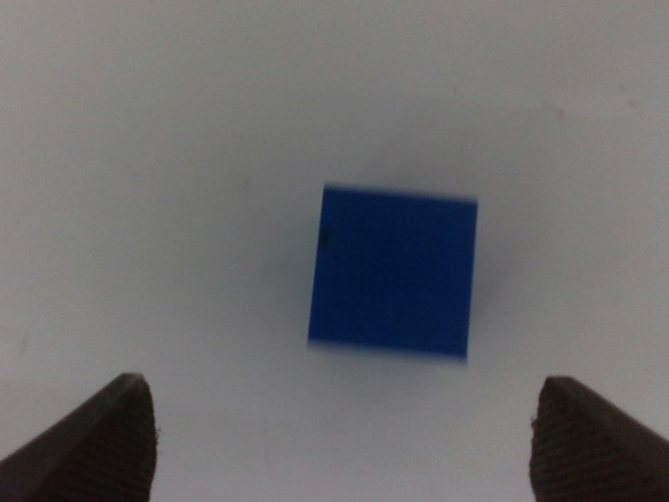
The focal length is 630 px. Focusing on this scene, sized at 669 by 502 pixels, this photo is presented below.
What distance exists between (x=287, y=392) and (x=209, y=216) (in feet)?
0.254

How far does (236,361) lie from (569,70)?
180 mm

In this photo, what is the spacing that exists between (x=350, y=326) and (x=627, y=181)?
0.137m

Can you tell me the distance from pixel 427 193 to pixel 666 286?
0.098 metres

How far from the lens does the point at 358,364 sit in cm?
24.6

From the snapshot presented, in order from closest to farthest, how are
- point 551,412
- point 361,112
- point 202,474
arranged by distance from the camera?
point 551,412
point 202,474
point 361,112

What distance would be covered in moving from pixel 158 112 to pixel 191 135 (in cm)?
1.8

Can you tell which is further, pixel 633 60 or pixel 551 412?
pixel 633 60

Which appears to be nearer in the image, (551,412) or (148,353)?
(551,412)

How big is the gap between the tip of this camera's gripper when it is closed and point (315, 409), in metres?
0.128

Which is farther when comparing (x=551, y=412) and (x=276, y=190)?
(x=276, y=190)

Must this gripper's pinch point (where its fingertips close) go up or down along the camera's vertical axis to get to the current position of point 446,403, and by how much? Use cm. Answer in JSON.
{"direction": "down", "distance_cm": 2.6}

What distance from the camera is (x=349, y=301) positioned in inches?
7.81

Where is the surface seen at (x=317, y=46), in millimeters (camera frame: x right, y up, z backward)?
(-7, 87, -268)

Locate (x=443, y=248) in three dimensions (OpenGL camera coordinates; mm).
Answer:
(35, 1, -202)

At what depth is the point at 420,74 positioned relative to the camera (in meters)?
0.266

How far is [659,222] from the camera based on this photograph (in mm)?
255

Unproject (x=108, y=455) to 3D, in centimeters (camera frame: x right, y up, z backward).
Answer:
(-3.5, -3.1, -9.5)

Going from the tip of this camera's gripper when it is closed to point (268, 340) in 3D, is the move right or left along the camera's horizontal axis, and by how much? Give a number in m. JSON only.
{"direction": "left", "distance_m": 0.027}

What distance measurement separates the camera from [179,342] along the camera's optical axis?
0.248 m

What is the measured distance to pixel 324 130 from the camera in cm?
26.1

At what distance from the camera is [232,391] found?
244 millimetres

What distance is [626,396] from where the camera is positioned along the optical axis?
24.4 cm

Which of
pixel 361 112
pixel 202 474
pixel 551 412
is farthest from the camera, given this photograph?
pixel 361 112

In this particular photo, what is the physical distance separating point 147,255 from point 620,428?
19.8 cm

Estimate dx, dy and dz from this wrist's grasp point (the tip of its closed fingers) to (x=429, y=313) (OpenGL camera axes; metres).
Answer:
(0.029, 0.013, -0.079)

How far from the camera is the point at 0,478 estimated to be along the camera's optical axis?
7.7cm
